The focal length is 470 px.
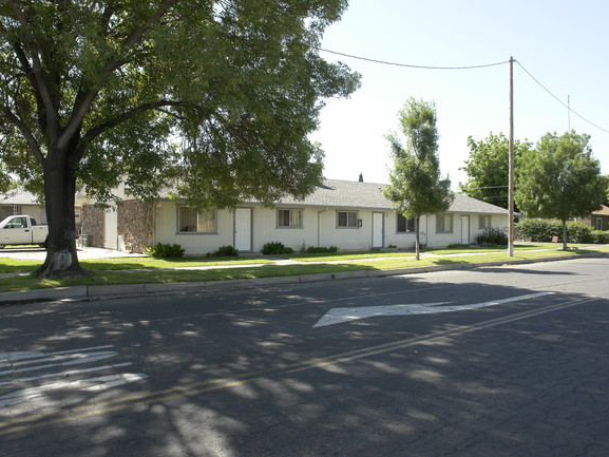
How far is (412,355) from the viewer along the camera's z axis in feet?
19.7

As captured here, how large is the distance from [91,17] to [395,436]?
1096 cm

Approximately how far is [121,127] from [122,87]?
118cm

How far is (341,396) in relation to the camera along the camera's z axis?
4.59 meters

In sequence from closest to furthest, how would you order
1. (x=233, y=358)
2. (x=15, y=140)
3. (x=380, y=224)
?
(x=233, y=358) < (x=15, y=140) < (x=380, y=224)

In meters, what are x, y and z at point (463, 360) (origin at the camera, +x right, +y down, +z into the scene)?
(1.96, 1.62, 5.83)

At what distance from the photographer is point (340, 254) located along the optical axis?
2326 centimetres

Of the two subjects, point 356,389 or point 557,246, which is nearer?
point 356,389

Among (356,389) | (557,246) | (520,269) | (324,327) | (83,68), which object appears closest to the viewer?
(356,389)

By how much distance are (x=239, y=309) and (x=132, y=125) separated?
645 centimetres

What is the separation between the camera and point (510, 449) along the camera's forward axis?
3.57m

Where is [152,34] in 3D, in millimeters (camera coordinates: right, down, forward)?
(-3325, -4247, 10356)

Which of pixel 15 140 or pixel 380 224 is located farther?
pixel 380 224

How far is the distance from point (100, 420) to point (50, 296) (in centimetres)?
770

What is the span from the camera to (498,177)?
193 ft

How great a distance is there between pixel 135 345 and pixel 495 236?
3308cm

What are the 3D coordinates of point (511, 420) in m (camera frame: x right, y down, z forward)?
(1.78, 1.65, 4.08)

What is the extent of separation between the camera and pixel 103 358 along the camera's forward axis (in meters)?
5.84

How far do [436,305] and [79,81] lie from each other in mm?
10132

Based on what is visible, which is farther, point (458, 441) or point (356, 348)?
point (356, 348)

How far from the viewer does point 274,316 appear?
8631 mm

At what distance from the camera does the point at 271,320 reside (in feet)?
27.0

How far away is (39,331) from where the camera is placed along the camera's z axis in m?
7.36
